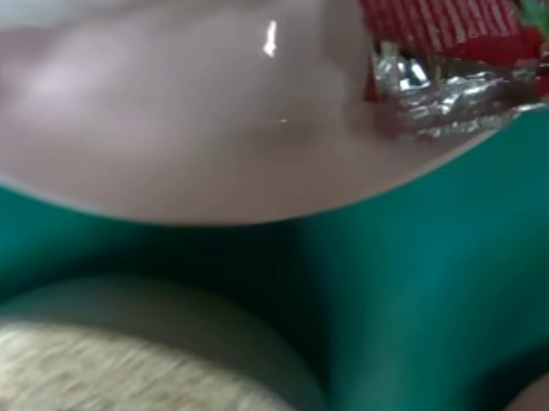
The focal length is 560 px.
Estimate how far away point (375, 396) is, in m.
0.15
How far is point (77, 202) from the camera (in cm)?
11.4
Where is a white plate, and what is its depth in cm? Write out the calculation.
Position in the image: (177, 112)
Endpoints: (147, 5), (196, 221)
Apparent span = √((196 − 147)² + (221 − 5)²) = 221 px
Physical span ≈ 4.5 cm
Distance from the camera = focal length × physical span / apparent span = 560 × 4.5 / 221 = 11.4 cm
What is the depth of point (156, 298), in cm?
12.9
